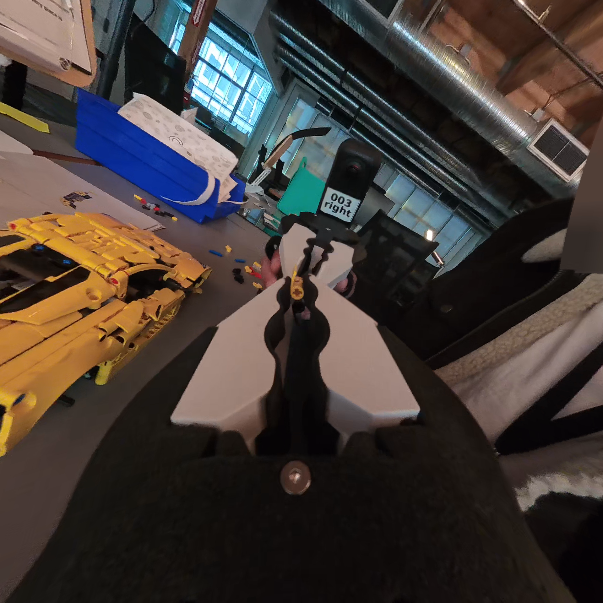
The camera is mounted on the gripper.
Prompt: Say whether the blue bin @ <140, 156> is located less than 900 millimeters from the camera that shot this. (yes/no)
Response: yes

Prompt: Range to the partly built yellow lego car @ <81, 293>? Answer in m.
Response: 0.150 meters

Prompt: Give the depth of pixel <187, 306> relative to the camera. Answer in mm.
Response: 293 millimeters

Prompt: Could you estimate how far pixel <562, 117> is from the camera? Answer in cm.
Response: 324.5 centimeters

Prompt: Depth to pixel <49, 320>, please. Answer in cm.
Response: 13.4 centimeters

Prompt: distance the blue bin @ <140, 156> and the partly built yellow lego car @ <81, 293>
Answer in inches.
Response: 18.3 inches

